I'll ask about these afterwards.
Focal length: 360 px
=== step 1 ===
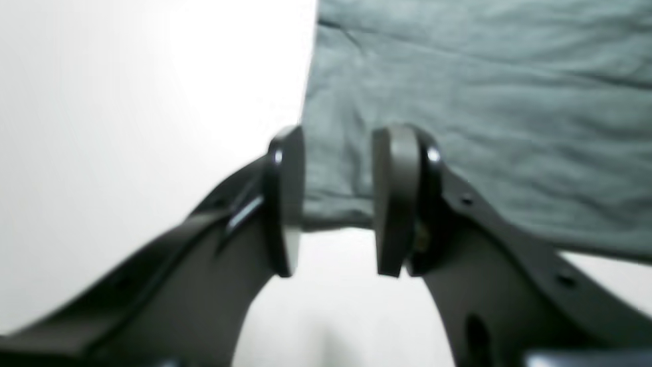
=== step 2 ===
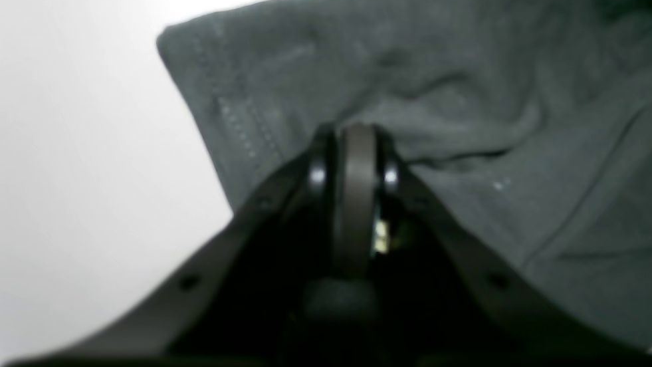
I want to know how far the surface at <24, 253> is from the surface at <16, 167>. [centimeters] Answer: approx 2 cm
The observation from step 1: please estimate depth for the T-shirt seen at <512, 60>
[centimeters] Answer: Looks like 21 cm.
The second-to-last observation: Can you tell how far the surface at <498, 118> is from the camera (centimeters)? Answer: 20 cm.
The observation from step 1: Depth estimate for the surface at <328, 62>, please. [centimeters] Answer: Roughly 21 cm.
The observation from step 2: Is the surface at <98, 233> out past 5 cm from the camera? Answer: Yep
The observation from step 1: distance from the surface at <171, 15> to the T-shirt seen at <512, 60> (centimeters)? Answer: About 21 cm apart.
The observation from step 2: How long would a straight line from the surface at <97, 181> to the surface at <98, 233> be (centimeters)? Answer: Around 1 cm.
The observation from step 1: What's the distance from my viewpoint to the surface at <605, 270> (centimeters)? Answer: Approximately 17 cm.
